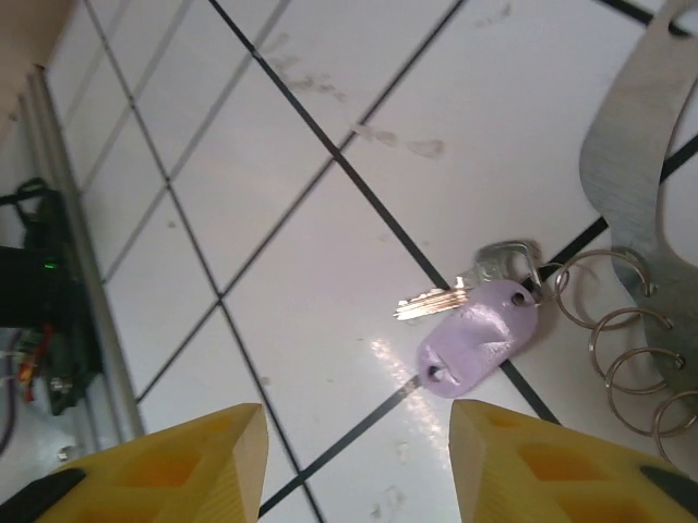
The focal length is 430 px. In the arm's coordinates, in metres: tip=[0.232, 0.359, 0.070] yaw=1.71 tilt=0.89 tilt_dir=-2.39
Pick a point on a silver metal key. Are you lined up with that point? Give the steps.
Silver metal key: at (431, 304)
Where the gripper would land if it went straight down: (466, 402)
Offset right in the picture ≈ -0.011 m
Offset up in the picture ≈ 0.034 m
Picture right, in the arm's axes = (cos(yaw), sin(yaw)) = (cos(1.71), sin(1.71)) = (-0.139, 0.990)
Picture up, in the arm's axes = (-sin(yaw), cos(yaw)) = (-0.990, -0.139)
Move = offset right × picture right + offset up × picture up = -0.011 × (-0.139, 0.990) + 0.034 × (-0.990, -0.139) = (-0.032, -0.016) m
Target = tip + move = (0.232, 0.359) + (-0.032, -0.016) = (0.200, 0.343) m
Length of the move = √((-0.032)² + (-0.016)²) = 0.036 m
Lined up (within 0.02 m)? 0.036 ≥ 0.02, so no
